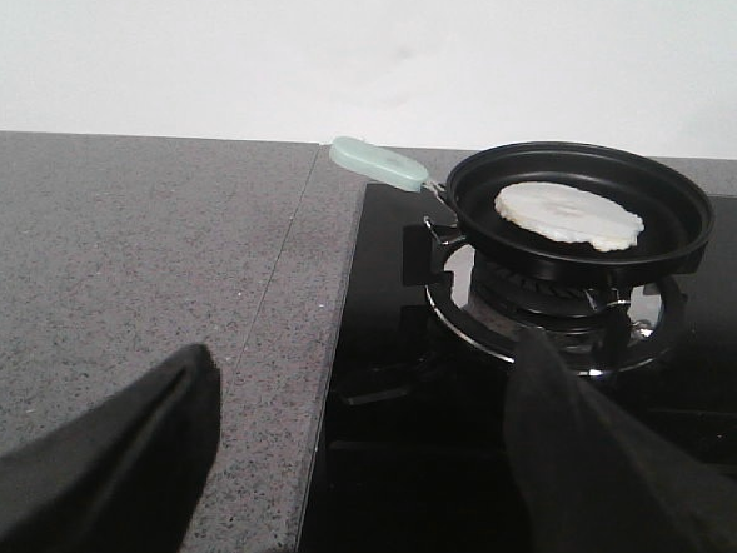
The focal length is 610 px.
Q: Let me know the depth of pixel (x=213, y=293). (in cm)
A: 45.4 centimeters.
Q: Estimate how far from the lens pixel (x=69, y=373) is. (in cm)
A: 38.5 centimeters.
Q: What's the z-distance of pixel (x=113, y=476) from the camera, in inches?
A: 3.1 inches.
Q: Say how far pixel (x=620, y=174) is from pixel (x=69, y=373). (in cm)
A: 39.8 centimeters.
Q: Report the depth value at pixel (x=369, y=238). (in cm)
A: 51.3 centimeters.
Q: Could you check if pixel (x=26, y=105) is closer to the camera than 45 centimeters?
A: No.
